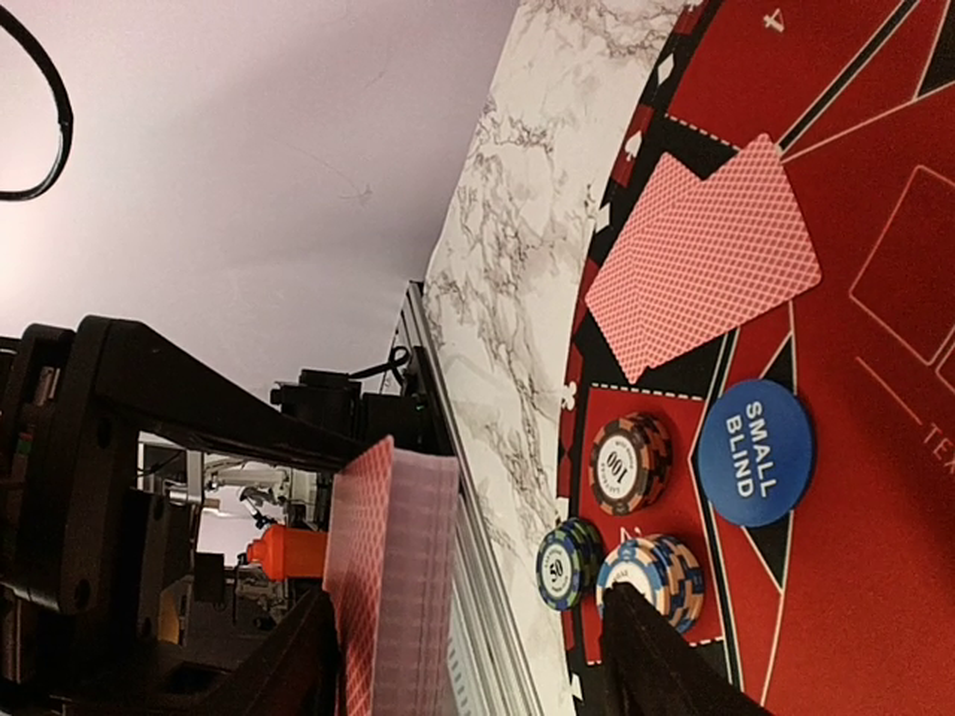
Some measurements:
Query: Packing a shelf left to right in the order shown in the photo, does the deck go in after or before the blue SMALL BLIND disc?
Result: before
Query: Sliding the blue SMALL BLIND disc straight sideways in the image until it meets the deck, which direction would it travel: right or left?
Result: left
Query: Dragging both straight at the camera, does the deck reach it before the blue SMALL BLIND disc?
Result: yes
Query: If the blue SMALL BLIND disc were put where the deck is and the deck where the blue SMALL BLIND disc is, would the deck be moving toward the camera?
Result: no
